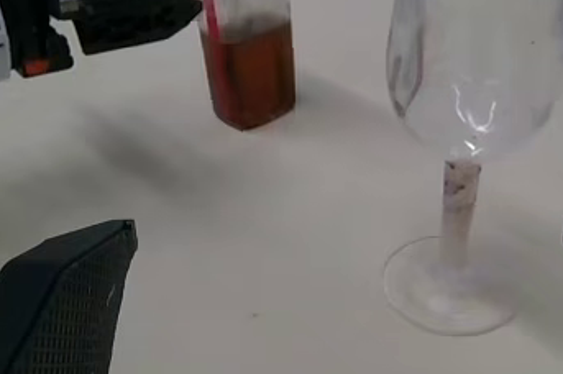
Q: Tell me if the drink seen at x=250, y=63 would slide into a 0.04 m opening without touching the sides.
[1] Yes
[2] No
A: 2
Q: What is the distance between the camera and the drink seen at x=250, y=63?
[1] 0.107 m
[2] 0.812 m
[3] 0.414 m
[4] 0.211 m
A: 3
